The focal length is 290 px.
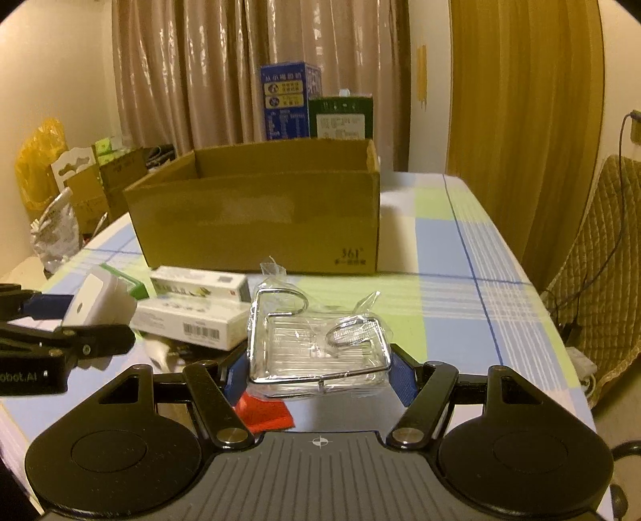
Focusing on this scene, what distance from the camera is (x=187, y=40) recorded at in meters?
1.170

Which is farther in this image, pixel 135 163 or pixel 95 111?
pixel 95 111

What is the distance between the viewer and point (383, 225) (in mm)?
471

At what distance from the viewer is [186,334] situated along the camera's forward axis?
0.240m

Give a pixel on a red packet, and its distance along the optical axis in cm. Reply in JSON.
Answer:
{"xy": [264, 413], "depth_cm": 20.5}

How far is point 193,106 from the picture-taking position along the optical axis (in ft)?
4.598

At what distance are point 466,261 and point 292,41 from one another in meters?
1.460

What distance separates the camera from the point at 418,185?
630 mm

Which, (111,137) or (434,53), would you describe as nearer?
(434,53)

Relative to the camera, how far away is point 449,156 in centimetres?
66.0

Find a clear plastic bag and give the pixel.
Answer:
(316, 341)

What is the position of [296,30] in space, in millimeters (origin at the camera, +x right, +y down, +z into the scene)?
(-109, -1252, 1150)

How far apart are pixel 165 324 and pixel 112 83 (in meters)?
2.167

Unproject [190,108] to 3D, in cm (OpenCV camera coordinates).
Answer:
(-72.7, -95.9, 141.3)

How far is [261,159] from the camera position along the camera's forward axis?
1.610ft

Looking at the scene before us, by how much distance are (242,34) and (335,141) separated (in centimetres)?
128.0

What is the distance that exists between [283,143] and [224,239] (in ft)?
0.728

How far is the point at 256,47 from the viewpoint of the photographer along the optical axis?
118.1 cm

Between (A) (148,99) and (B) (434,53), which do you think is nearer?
(B) (434,53)
